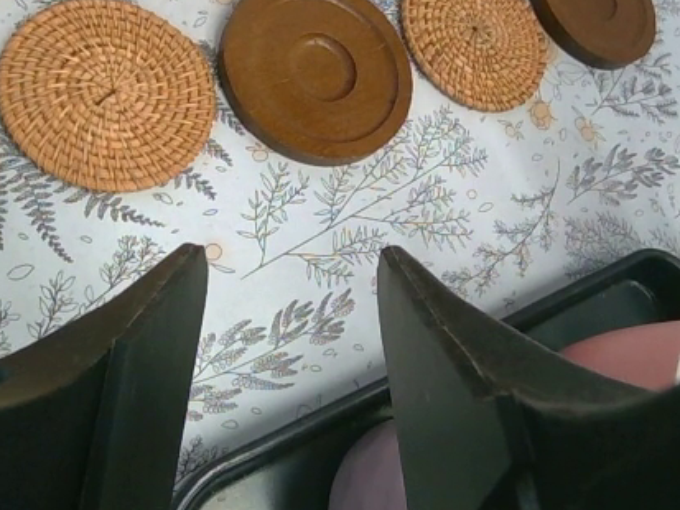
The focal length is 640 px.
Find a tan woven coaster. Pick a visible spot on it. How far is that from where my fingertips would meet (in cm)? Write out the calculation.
Where the fingertips would meet: pixel (289, 258), depth: about 14.9 cm
Tan woven coaster: pixel (106, 91), depth: about 29.7 cm
Ahead = object depth - fingertip depth = 29.7 - 14.9 = 14.8 cm
Right of the fingertips: about -8.9 cm
Down from the fingertips: about -5.9 cm
Straight-line distance = sqrt(ahead^2 + right^2 + down^2) = sqrt(14.8^2 + (-8.9)^2 + (-5.9)^2) = 18.2 cm
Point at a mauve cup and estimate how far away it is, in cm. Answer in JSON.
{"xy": [657, 354], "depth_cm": 25.8}
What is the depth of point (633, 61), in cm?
44.0
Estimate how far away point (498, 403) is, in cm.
6.2
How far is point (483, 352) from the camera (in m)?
0.085
